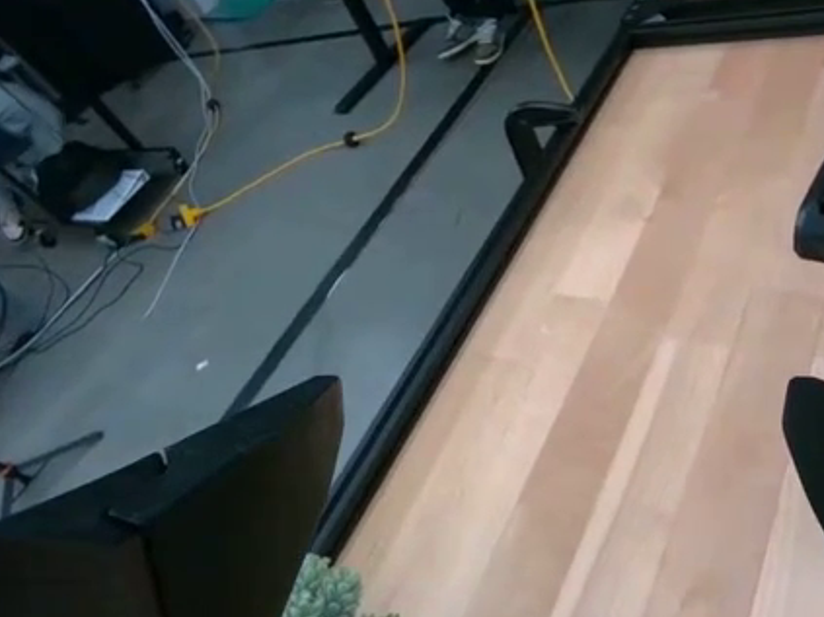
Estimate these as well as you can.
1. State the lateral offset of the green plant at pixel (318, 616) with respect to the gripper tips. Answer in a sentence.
The lateral move that lines the hand up with the green plant at pixel (318, 616) is 3.5 in to the left.
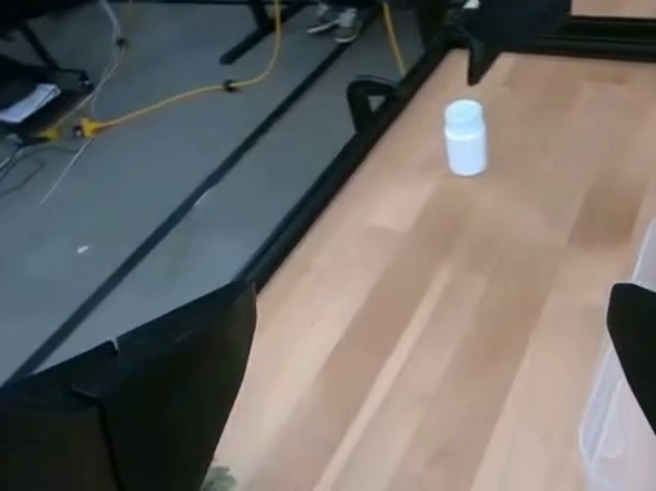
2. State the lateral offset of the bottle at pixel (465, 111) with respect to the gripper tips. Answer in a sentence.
The lateral move that lines the hand up with the bottle at pixel (465, 111) is 3.1 in to the right.
